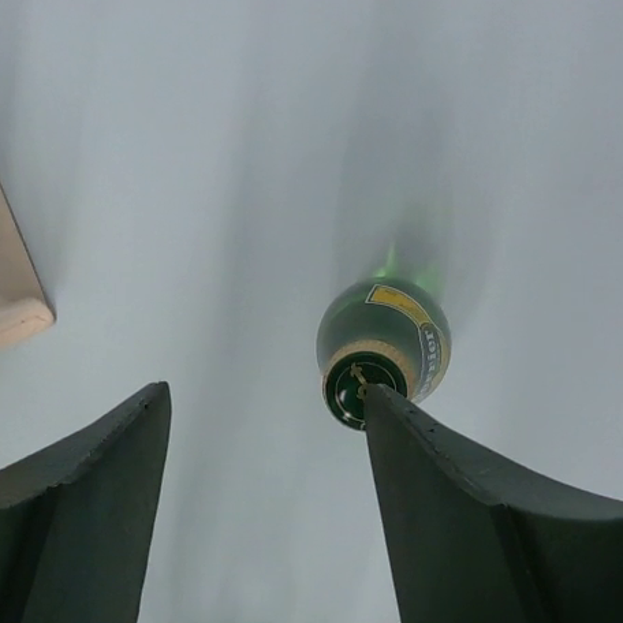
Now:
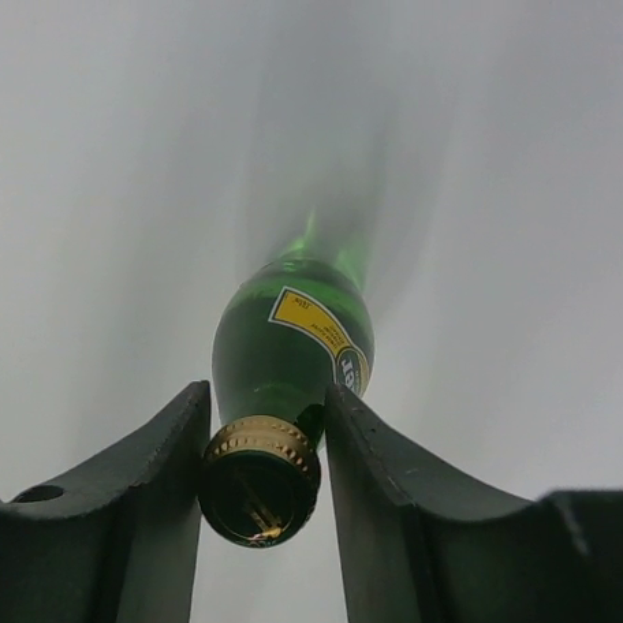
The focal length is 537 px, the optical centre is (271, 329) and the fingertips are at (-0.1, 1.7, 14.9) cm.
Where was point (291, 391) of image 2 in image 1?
[388, 337]
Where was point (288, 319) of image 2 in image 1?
[381, 300]
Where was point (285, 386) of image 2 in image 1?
[382, 335]
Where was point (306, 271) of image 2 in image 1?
[391, 277]
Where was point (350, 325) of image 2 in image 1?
[430, 314]
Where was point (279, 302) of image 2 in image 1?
[372, 292]
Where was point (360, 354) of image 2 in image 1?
[439, 334]
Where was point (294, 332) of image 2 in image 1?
[386, 309]
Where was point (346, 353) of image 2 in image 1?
[428, 327]
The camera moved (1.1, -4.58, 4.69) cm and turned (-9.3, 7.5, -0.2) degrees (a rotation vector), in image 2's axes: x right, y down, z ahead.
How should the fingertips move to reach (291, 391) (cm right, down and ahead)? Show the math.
Match in image 1: (388, 337)
Lens distortion: small
Corrected for the turn = (388, 337) rotated by (9.3, -7.5, 0.2) degrees = (317, 250)
Disparity in y = 250 − 391 = -141 px
Pixels from centre = 250 − 329 = -79 px
Depth = (focal length × move down − pixels from centre × move ahead) / disparity = (537 × (-4.58) − (-79) × 4.69) / (-141) = (-2459.46 − (-370.51)) / (-141) = -2088.95 / (-141) = 14.8 cm
Right of the camera = (x − centre x) × depth / focal length = (291 − 271) × 14.8 / 537 = 0.6 cm
Down from the camera = (y − centre y) × depth / focal length = (391 − 329) × 14.8 / 537 = 1.7 cm
Offset = (right, down, depth) − fingertips = (0.6, 1.7, 14.8) − (-0.1, 1.7, 14.9) = (0.7, 0.0, -0.1) cm
Between the fingers? yes
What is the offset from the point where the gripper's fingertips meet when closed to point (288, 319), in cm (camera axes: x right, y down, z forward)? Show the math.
Match in image 1: (381, 300)
Lens distortion: small
Corrected for the turn = (381, 300) rotated by (9.3, -7.5, 0.2) degrees = (311, 213)
Disparity in y = 213 − 319 = -106 px
Pixels from centre = 213 − 329 = -116 px
Depth = (focal length × move down − pixels from centre × move ahead) / disparity = (537 × (-4.58) − (-116) × 4.69) / (-106) = (-2459.46 − (-544.04)) / (-106) = -1915.42 / (-106) = 18.1 cm
Right of the camera = (x − centre x) × depth / focal length = (288 − 271) × 18.1 / 537 = 0.6 cm
Down from the camera = (y − centre y) × depth / focal length = (319 − 329) × 18.1 / 537 = -0.3 cm
Offset = (right, down, depth) − fingertips = (0.6, -0.3, 18.1) − (-0.1, 1.7, 14.9) = (0.7, -2.0, 3.2) cm
Between the fingers? no
